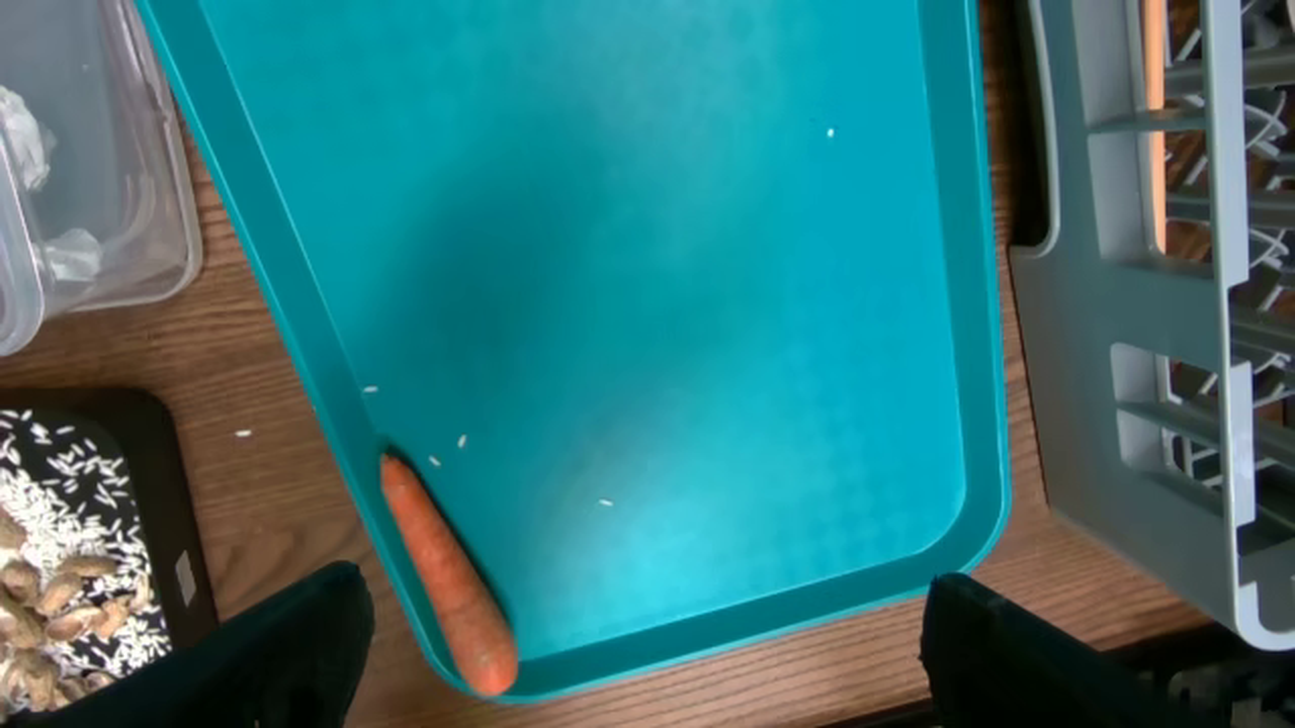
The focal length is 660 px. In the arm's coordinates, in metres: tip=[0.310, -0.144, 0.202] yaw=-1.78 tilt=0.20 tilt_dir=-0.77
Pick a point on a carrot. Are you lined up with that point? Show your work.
Carrot: at (474, 627)
Where the gripper would land: (599, 310)
Offset right in the image ≈ -0.061 m
Offset up in the image ≈ -0.147 m
Image right, in the arm's axes = (cos(yaw), sin(yaw)) = (cos(-1.78), sin(-1.78)) = (-0.208, -0.978)
Image up, in the arm's axes = (-sin(yaw), cos(yaw)) = (0.978, -0.208)
Move = offset right · image right + offset up · image up = -0.061 · (-0.208, -0.978) + (-0.147) · (0.978, -0.208) = (-0.131, 0.090) m
Target = tip + move = (0.310, -0.144) + (-0.131, 0.090) = (0.179, -0.054) m
Length of the move = √((-0.131)² + 0.090²) = 0.159 m
Lined up (within 0.02 m)? 0.159 ≥ 0.02, so no
